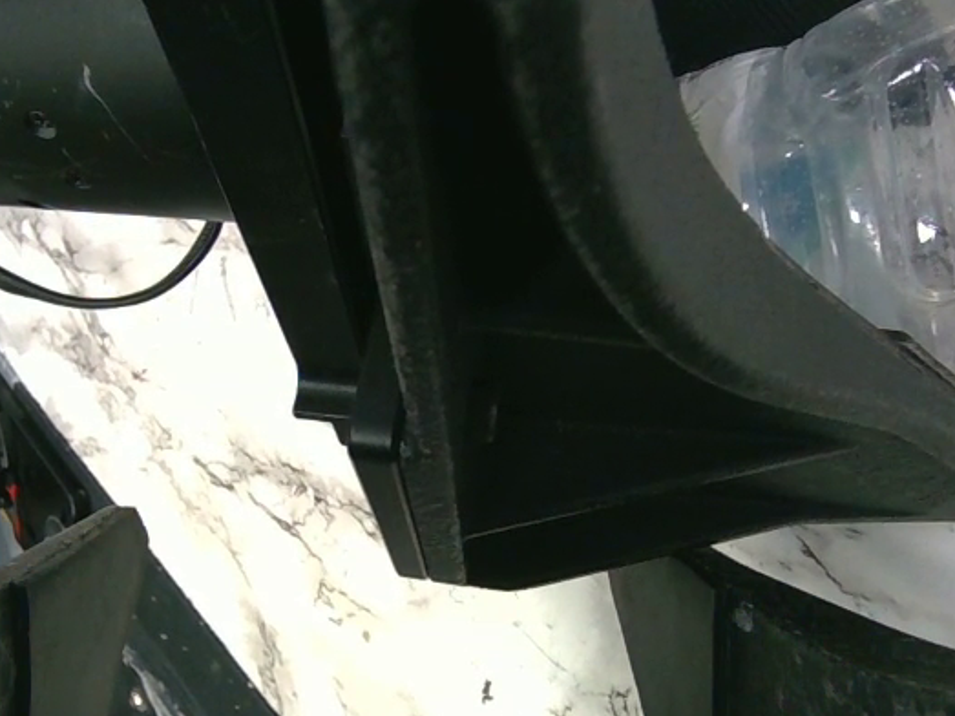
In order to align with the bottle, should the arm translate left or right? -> Right.
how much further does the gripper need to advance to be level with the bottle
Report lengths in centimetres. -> Estimated 5.1 centimeters.
